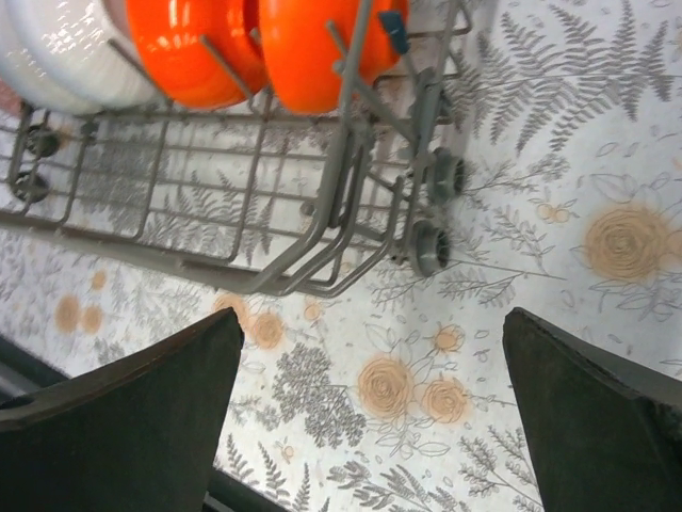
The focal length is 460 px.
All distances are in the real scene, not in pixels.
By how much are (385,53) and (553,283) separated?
0.16 metres

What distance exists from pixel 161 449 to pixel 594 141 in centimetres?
27.4

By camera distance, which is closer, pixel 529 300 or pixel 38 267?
pixel 529 300

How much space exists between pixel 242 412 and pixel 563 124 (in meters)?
0.31

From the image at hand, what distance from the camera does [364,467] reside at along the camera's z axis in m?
0.30

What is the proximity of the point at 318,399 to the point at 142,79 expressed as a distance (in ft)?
0.86

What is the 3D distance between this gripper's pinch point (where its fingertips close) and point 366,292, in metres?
0.18

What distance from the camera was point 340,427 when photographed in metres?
0.32

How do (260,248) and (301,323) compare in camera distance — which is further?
(260,248)

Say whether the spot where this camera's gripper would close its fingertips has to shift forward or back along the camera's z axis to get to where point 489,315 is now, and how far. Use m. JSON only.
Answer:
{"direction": "forward", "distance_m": 0.132}

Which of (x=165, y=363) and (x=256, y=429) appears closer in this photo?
(x=165, y=363)

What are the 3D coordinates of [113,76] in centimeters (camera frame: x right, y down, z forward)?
(-15.8, -12.5, 33.2)

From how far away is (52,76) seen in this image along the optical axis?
1.095 feet

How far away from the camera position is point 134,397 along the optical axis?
0.09 meters

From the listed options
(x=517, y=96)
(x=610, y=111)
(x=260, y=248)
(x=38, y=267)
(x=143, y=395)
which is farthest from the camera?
(x=38, y=267)

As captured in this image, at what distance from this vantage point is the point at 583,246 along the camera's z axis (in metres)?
0.26

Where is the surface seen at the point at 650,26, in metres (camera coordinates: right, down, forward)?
(0.183, -0.136, 0.259)

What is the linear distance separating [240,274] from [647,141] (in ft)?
0.77

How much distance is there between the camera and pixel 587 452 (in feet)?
0.29

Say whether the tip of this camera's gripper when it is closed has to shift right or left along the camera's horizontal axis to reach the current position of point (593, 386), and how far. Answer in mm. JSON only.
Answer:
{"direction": "right", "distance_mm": 39}

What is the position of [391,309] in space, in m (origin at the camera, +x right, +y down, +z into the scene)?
(0.035, 0.037, 0.313)

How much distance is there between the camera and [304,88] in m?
0.25

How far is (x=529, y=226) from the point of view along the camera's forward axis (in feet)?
0.91

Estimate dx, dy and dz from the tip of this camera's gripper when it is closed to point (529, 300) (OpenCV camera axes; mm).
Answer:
(104, 7, 121)

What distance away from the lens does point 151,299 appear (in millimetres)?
430

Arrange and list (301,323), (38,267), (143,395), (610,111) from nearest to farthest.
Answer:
(143,395), (610,111), (301,323), (38,267)

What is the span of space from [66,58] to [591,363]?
14.22 inches
